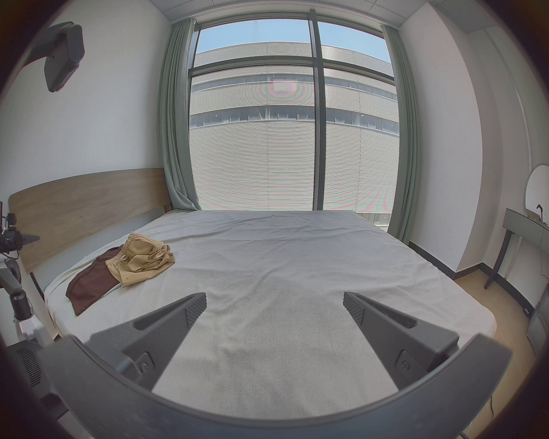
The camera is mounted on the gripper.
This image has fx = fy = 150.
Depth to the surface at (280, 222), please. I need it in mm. It's about 1099mm away.
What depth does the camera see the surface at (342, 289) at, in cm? I'd estimate 43.0cm.
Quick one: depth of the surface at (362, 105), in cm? I'd estimate 116.3cm.
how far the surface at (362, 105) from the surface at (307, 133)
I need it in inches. Close to 27.0in.
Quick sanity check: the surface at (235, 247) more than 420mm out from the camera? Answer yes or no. Yes
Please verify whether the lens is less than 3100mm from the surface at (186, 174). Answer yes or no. Yes
